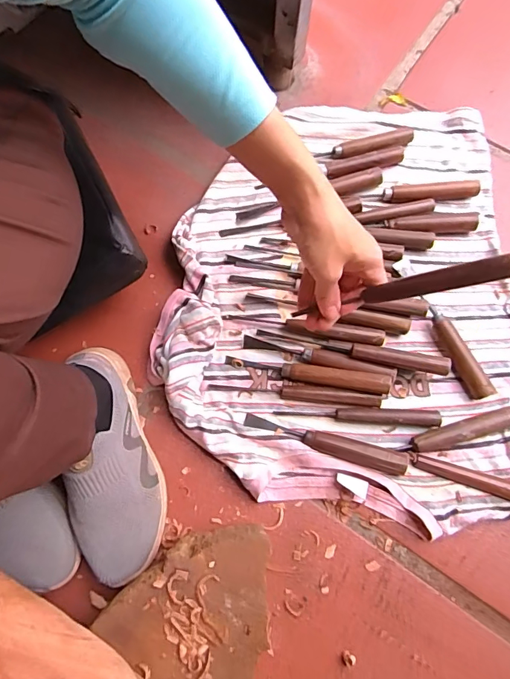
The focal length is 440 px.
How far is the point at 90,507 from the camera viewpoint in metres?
0.41

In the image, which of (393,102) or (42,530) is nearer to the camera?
(42,530)

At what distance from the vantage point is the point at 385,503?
463mm

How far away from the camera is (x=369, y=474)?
1.515ft

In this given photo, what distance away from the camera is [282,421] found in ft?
1.58

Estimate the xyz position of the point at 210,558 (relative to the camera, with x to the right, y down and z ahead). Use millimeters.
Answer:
(-39, 191, 382)

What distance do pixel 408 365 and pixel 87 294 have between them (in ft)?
1.14

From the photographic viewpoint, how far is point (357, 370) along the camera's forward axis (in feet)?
1.58

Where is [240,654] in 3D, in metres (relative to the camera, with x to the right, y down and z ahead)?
(-0.012, 0.258, 0.361)

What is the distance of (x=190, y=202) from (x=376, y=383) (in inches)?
12.54

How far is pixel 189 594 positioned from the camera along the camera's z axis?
370 mm

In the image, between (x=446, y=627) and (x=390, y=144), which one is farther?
(x=390, y=144)

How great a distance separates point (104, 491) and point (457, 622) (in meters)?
0.37

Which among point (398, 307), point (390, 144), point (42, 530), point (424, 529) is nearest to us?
point (42, 530)

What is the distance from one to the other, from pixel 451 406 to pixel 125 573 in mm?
383

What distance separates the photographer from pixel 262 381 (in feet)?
1.63

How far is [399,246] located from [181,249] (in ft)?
0.86

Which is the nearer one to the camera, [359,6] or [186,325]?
[186,325]

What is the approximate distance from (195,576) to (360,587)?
17.8 centimetres

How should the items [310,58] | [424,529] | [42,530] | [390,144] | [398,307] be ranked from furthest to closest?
1. [310,58]
2. [390,144]
3. [398,307]
4. [424,529]
5. [42,530]

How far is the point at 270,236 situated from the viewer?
21.67 inches

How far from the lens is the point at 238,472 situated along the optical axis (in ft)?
1.47

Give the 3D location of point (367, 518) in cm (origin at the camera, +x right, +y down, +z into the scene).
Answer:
(11.7, 18.8, 46.5)
